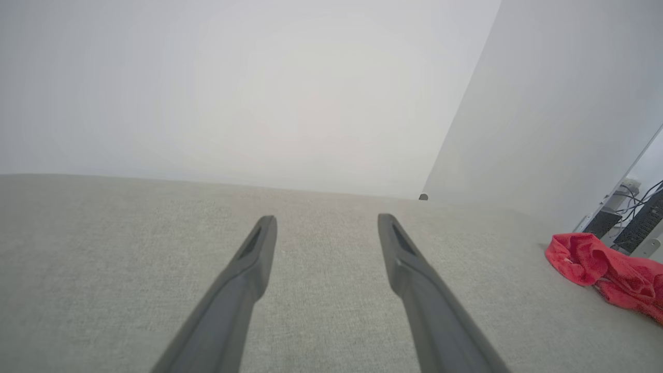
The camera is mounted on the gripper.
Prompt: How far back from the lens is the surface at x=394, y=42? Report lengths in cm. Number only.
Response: 54.7

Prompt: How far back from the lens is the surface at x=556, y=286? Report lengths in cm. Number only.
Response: 33.0

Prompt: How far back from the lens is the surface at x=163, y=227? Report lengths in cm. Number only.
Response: 27.8

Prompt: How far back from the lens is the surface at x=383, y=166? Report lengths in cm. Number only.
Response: 69.2

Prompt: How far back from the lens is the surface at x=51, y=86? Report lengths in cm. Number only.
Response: 43.7

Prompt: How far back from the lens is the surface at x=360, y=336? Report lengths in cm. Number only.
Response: 21.0

